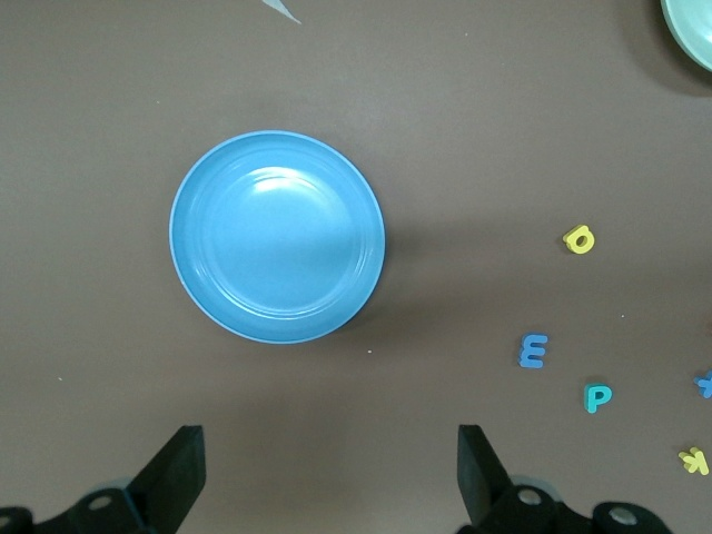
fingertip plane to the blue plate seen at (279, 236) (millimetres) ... 255
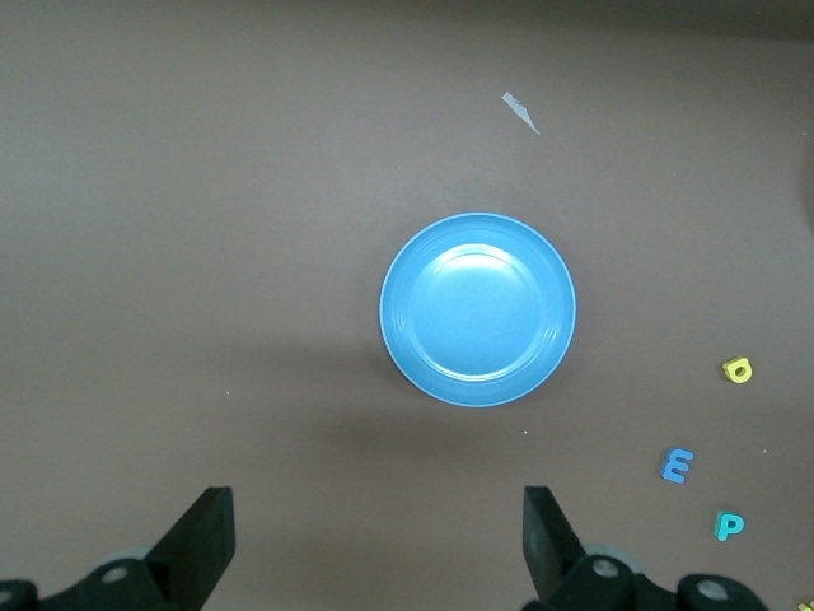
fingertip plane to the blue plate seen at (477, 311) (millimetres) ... 357
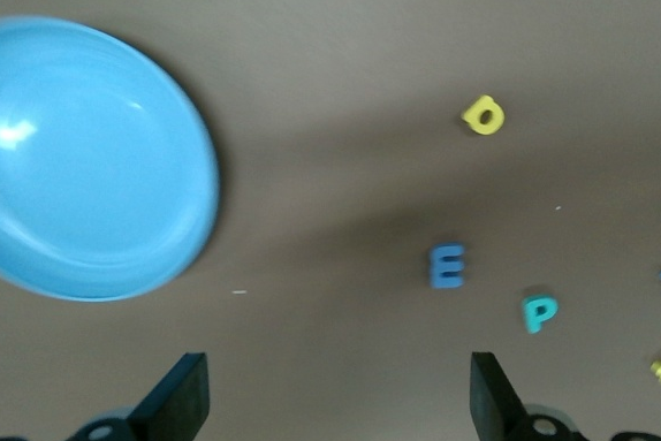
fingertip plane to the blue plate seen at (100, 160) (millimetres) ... 163
